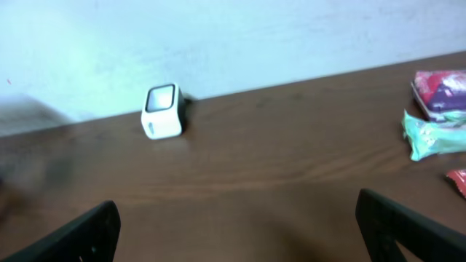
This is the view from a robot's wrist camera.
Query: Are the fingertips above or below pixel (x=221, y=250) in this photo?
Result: In the photo, the fingertips are above pixel (x=221, y=250).
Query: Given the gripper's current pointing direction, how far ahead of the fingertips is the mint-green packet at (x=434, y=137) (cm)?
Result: Roughly 23.8 cm ahead of the tips.
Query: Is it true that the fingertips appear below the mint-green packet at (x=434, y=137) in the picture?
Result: Yes.
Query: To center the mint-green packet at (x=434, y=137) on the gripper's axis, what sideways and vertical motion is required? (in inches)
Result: The gripper should go 11.7 in to the right and 3.2 in down.
